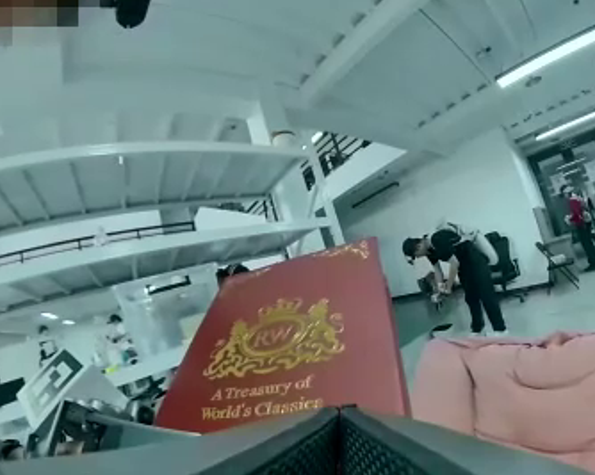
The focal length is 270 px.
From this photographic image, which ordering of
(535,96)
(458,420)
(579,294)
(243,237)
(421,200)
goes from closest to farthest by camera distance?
(458,420) < (243,237) < (579,294) < (535,96) < (421,200)

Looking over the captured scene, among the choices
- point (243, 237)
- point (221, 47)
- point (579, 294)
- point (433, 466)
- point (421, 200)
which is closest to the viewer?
point (433, 466)

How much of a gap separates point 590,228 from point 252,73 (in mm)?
4697

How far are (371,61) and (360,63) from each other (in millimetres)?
100

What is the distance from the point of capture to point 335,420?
0.089 m

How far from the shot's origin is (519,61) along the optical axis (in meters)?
2.160

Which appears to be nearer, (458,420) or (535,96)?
(458,420)

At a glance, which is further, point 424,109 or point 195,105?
point 424,109

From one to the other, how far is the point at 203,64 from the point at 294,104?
83.1 centimetres

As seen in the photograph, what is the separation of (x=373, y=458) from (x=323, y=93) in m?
2.609

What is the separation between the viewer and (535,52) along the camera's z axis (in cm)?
199.2

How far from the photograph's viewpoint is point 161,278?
0.987 m

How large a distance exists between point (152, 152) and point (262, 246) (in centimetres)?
76.1

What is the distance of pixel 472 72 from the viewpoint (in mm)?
2419

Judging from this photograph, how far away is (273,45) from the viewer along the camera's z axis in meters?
1.877

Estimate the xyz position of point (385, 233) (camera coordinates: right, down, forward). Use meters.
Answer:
(1.700, -0.090, 5.054)

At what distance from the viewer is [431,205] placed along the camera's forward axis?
4.358m

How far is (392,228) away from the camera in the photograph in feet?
16.236

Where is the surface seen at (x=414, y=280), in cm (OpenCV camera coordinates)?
(212.0, 76.1, 456.8)

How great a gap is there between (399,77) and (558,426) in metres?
3.010

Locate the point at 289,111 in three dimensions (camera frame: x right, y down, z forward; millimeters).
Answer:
(-95, -1157, 2417)

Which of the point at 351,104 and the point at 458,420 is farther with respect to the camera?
the point at 351,104

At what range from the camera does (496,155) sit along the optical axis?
349.5 cm
